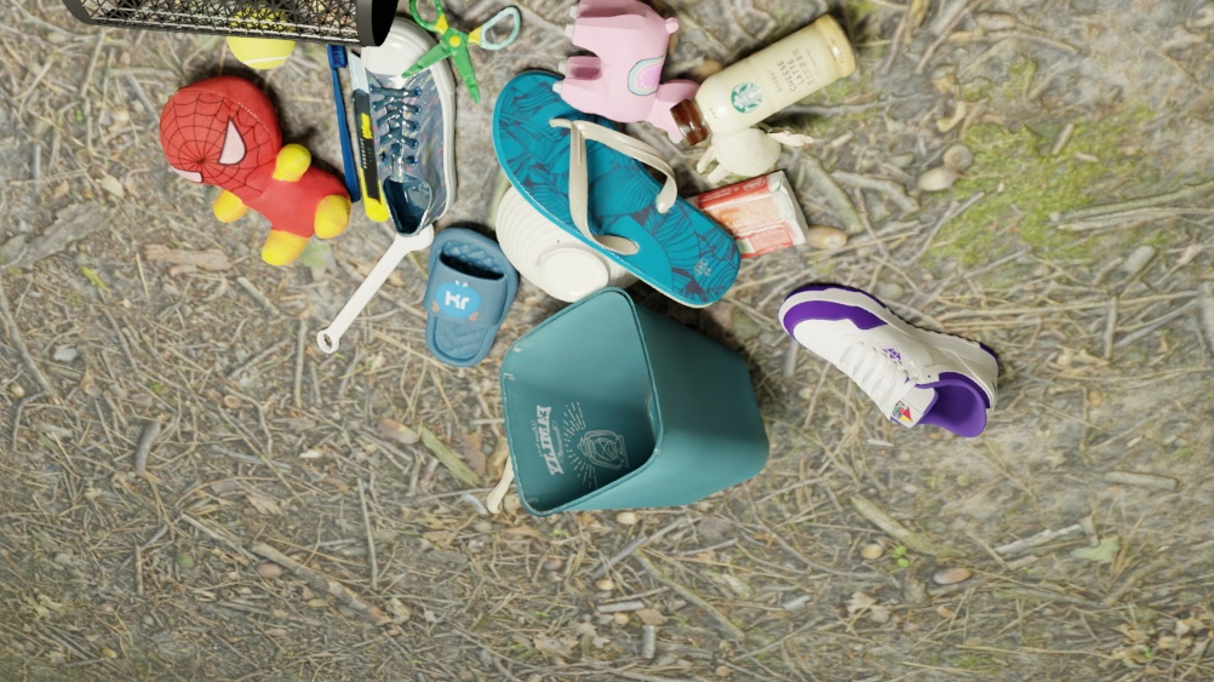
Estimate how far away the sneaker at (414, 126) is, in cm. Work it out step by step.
Opposite edges: (397, 16), (424, 230)
True size across the line of sight ≈ 21.4 cm
Size in pixels = sqrt((424 - 397)^2 + (230 - 16)^2) = 216 px
Focal length ≈ 1110 px
Depth = focal length * true size / size in pixels = 1110 * 21.4 / 216 = 110.0 cm
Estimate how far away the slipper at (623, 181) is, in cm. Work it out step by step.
Opposite edges: (498, 96), (724, 294)
True size across the line of sight ≈ 28.6 cm
Size in pixels = sqrt((724 - 498)^2 + (294 - 96)^2) = 300 px
Depth = focal length * true size / size in pixels = 1110 * 28.6 / 300 = 105.8 cm
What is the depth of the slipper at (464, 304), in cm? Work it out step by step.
Opposite edges: (477, 231), (459, 366)
True size across the line of sight ≈ 15.4 cm
Size in pixels = sqrt((477 - 459)^2 + (366 - 231)^2) = 136 px
Depth = focal length * true size / size in pixels = 1110 * 15.4 / 136 = 125.7 cm
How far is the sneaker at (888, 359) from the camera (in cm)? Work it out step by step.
Opposite edges: (779, 309), (993, 406)
True size across the line of sight ≈ 24.3 cm
Size in pixels = sqrt((993 - 779)^2 + (406 - 309)^2) = 235 px
Depth = focal length * true size / size in pixels = 1110 * 24.3 / 235 = 114.8 cm
